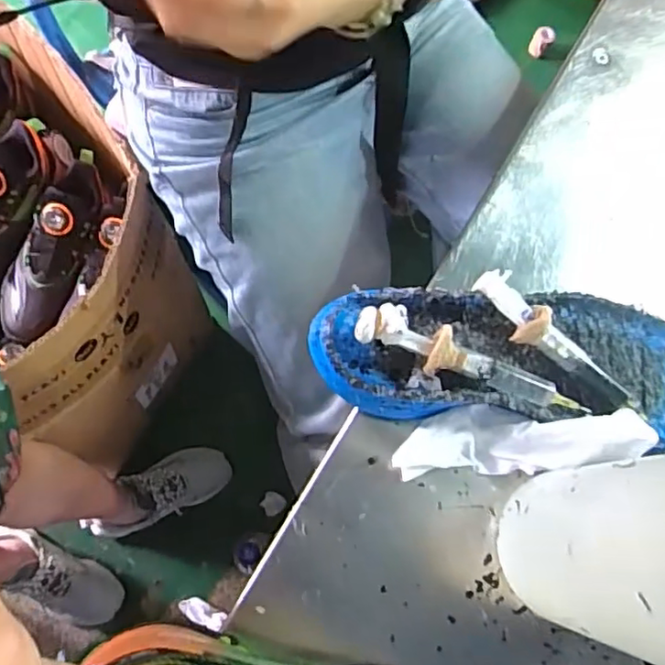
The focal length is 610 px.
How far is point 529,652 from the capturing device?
38.2cm

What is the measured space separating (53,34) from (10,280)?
1.050 feet

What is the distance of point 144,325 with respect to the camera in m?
0.805

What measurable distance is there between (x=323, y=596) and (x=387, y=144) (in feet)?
1.493

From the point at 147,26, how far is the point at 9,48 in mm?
420

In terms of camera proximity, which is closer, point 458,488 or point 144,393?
point 458,488

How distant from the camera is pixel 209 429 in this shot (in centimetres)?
108.5

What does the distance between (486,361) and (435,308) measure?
5.2 centimetres

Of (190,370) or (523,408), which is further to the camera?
(190,370)

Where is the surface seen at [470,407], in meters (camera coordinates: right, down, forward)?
(0.093, 0.050, 0.414)

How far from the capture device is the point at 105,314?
2.323 ft

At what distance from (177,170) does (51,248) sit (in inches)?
11.68

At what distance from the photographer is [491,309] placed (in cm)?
41.5

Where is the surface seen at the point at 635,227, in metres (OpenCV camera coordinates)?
(0.245, -0.085, 0.503)

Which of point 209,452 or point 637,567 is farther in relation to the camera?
point 209,452

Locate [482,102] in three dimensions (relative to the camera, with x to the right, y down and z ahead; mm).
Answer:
(144, -222, 595)

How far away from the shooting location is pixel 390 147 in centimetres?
64.9

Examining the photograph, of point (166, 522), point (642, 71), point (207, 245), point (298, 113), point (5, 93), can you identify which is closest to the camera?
point (642, 71)

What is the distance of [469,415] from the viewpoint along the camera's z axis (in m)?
0.413

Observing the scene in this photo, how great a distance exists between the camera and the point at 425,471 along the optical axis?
407 millimetres

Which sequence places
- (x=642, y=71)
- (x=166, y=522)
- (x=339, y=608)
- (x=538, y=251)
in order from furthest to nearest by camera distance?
(x=166, y=522) > (x=642, y=71) > (x=538, y=251) > (x=339, y=608)

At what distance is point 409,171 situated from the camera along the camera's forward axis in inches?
24.82

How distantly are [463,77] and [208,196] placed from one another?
278 millimetres
